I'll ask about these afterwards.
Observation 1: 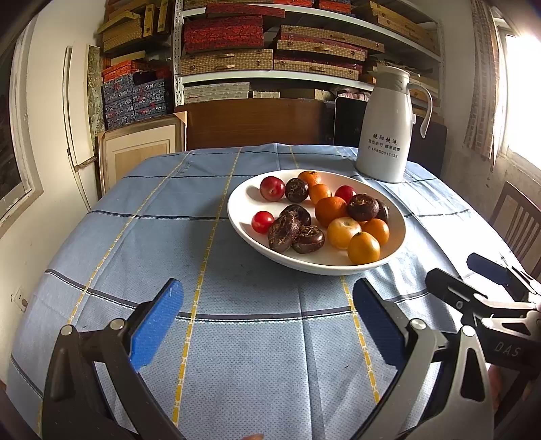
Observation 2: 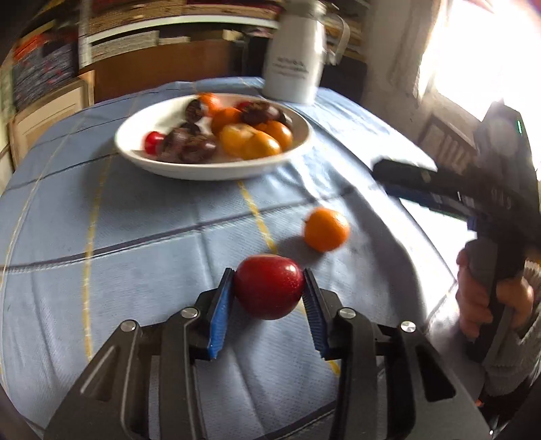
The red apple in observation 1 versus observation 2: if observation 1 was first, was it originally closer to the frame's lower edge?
no
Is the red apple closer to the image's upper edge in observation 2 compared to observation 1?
no
